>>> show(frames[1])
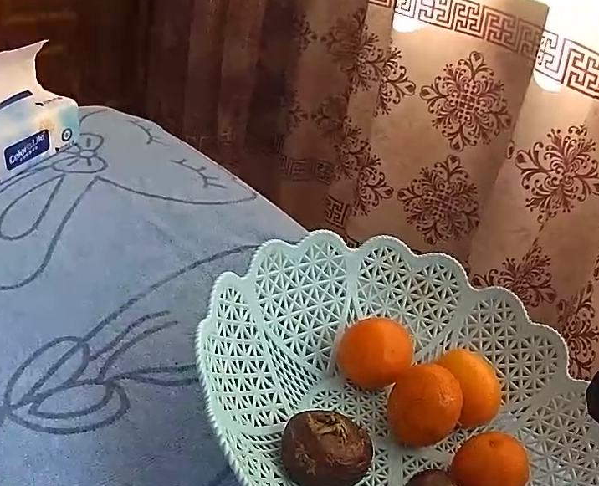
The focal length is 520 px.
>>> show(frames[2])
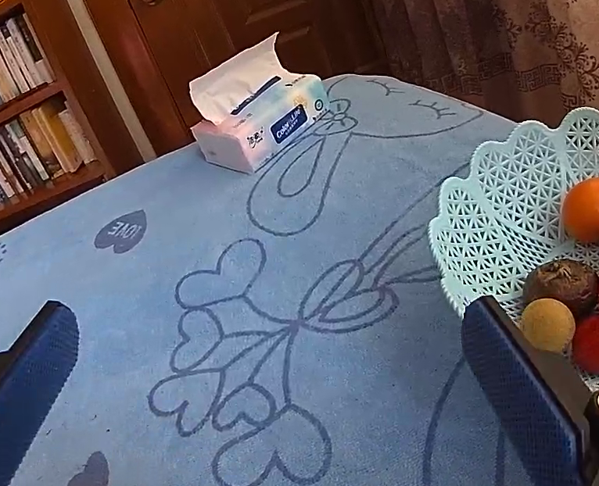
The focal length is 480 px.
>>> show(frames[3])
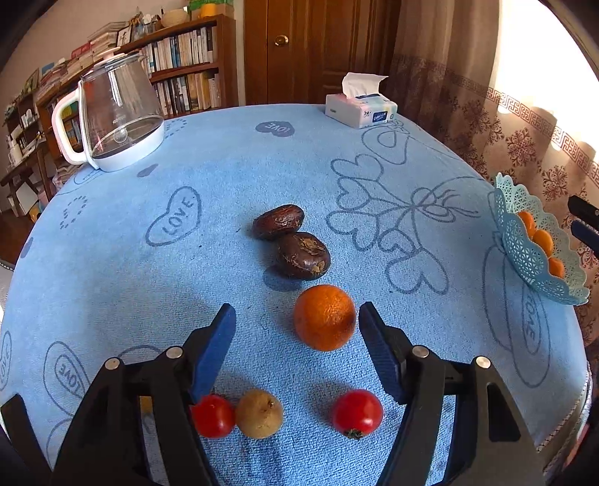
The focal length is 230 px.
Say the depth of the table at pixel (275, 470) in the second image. About 222 mm
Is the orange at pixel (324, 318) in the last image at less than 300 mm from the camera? Yes
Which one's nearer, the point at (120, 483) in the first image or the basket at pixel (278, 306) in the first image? The point at (120, 483) in the first image
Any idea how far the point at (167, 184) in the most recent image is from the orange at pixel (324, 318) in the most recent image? About 240 mm
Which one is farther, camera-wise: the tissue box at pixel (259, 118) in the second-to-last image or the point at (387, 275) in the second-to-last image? The tissue box at pixel (259, 118) in the second-to-last image
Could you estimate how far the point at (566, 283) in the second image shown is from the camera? About 213 mm
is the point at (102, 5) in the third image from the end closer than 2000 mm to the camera Yes
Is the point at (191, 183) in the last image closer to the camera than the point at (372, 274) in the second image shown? Yes
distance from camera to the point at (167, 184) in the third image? About 240 mm
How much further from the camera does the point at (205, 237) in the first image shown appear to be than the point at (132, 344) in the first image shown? About 93 mm
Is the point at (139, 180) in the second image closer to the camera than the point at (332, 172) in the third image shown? No
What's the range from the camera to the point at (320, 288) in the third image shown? About 124 mm
